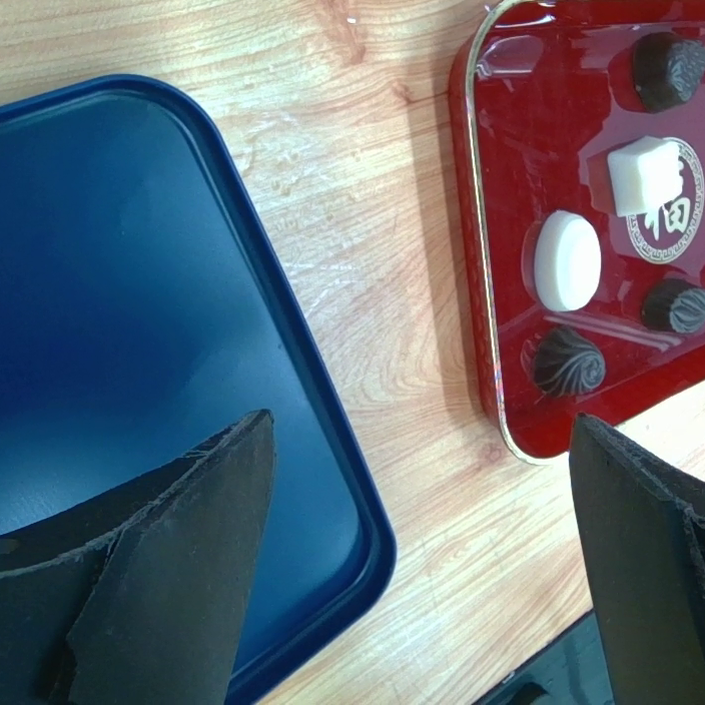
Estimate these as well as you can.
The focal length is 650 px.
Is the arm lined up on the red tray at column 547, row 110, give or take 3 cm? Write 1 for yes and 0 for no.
0
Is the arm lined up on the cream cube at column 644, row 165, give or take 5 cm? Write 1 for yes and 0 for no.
0
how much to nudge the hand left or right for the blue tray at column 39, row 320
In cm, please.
9.8 cm to the left.
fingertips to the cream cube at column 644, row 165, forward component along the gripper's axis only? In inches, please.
5.6 in.
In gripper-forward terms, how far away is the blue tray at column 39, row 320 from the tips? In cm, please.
3.0 cm.
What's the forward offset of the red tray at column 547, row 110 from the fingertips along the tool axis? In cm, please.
14.4 cm.
